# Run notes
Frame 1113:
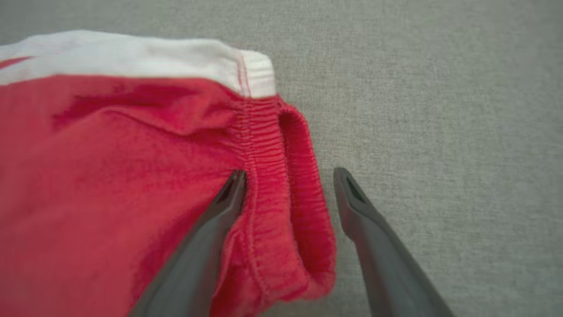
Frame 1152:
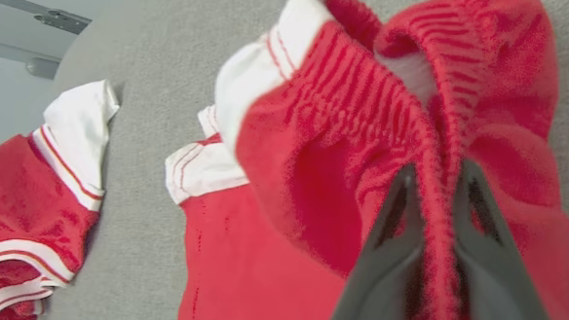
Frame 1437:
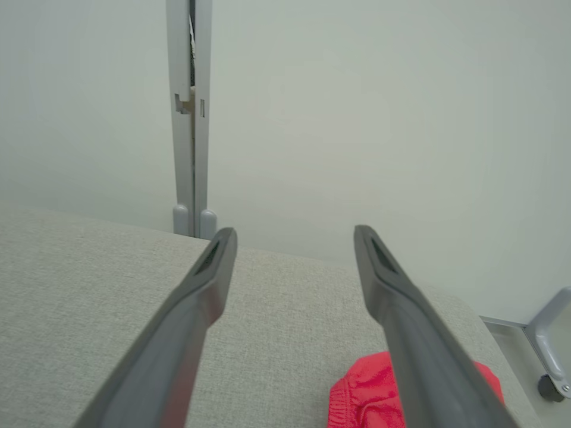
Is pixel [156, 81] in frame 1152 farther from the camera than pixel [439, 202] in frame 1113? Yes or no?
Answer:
yes
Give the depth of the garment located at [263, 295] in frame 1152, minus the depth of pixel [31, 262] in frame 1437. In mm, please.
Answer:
-92 millimetres
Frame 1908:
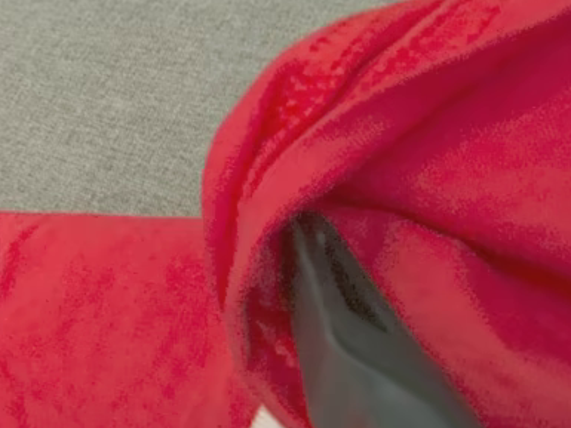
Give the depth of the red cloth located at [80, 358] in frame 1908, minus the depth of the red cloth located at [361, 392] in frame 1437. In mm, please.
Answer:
-59 millimetres
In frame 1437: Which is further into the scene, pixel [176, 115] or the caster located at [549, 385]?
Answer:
the caster located at [549, 385]
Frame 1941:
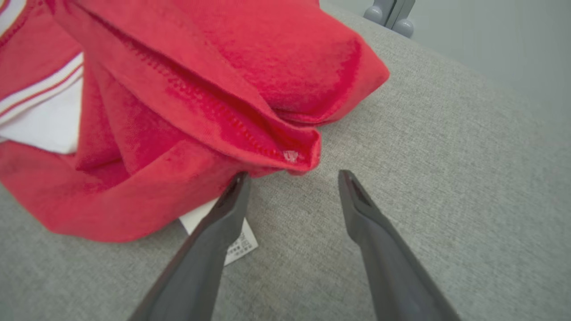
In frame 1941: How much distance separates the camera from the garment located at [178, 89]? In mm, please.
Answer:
83 millimetres
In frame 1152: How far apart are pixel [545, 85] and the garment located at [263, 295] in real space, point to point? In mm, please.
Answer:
173 millimetres
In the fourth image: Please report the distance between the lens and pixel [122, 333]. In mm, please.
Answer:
178 millimetres
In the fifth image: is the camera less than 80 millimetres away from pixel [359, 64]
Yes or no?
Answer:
no
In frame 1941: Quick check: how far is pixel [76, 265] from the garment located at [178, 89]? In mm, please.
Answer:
102 millimetres
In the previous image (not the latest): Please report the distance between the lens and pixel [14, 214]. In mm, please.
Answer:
223 millimetres
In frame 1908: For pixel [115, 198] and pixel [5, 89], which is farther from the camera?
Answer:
pixel [5, 89]
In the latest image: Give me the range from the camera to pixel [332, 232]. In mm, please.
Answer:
114 millimetres
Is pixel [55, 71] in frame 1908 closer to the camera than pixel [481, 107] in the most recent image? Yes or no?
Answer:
no
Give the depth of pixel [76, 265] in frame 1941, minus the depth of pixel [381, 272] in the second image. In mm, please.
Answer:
27 millimetres
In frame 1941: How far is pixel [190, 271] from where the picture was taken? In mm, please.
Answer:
62 millimetres
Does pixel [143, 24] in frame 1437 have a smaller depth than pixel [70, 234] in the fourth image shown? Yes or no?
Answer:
no
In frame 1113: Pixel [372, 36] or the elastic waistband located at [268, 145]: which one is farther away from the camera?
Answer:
pixel [372, 36]
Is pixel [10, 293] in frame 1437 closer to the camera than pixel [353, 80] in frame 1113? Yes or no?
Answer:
no
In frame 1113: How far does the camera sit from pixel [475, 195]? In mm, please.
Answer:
103 millimetres
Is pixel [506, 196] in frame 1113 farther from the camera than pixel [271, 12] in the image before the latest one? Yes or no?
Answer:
no
